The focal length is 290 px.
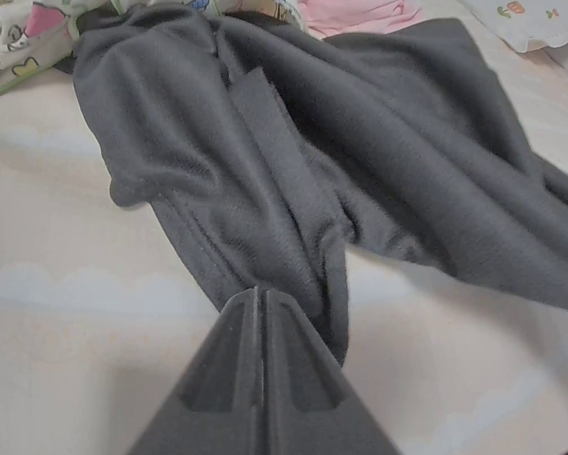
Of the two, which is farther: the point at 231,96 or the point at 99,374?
the point at 231,96

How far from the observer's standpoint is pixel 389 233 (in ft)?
0.41

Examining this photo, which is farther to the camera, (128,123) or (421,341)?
(421,341)

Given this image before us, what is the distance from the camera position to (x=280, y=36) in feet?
0.54

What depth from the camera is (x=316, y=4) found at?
0.23m

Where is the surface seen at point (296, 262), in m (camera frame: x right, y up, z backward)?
(0.004, -0.012, -0.106)

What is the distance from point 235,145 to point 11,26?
0.453 feet

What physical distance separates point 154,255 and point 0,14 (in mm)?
151

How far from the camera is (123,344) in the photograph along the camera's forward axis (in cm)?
9.6

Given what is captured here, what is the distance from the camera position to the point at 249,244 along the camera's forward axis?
0.11m

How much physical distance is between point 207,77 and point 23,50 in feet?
0.35

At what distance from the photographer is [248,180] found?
11.0cm

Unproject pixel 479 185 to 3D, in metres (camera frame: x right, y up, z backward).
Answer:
(0.082, 0.014, -0.111)

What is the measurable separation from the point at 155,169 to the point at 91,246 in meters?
0.04

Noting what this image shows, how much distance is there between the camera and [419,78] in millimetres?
150

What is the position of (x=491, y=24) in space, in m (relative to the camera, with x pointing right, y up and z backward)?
(0.530, 0.454, -0.521)

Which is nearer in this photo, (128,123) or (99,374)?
(99,374)

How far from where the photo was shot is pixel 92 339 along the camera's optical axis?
9.2 centimetres

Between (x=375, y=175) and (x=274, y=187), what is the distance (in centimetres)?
4.3

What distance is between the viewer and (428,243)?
0.12 metres

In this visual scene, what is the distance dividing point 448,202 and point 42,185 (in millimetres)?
172
